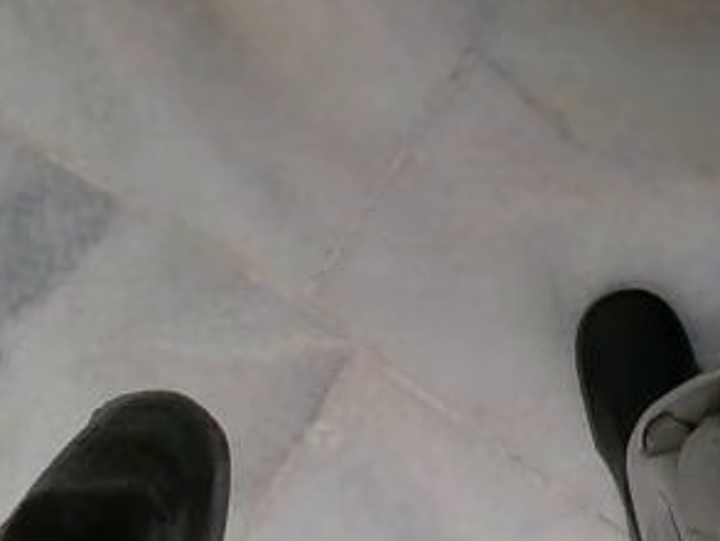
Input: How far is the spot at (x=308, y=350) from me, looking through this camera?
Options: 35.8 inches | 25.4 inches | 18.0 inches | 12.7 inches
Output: 25.4 inches
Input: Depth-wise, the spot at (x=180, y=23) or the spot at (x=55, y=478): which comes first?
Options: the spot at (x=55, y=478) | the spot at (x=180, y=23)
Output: the spot at (x=55, y=478)
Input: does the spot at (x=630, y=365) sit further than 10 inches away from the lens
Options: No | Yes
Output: Yes
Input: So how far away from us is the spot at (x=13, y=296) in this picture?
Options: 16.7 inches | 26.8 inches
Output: 26.8 inches
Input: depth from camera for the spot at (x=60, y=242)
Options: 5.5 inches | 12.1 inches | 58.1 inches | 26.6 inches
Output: 26.6 inches
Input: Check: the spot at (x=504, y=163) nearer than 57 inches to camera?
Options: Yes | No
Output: Yes
